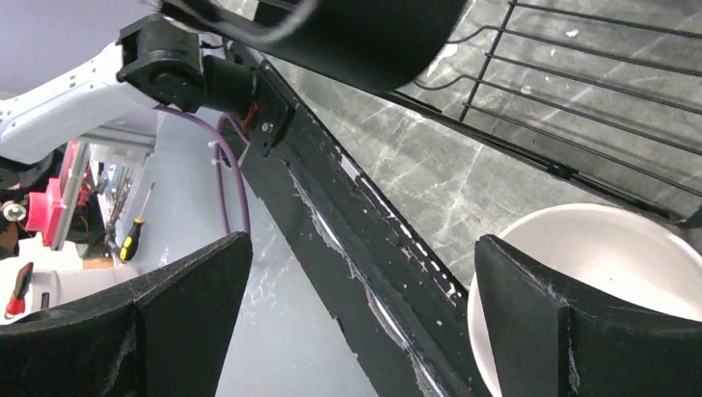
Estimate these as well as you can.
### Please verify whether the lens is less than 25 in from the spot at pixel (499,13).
Yes

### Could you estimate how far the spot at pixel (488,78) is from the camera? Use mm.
Roughly 297 mm

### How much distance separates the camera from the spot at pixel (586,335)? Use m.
Roughly 0.067 m

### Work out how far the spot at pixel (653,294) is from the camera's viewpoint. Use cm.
Roughly 20.9 cm

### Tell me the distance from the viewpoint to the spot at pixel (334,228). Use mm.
Roughly 404 mm

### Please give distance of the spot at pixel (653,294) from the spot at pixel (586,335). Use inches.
Roughly 7.4 in

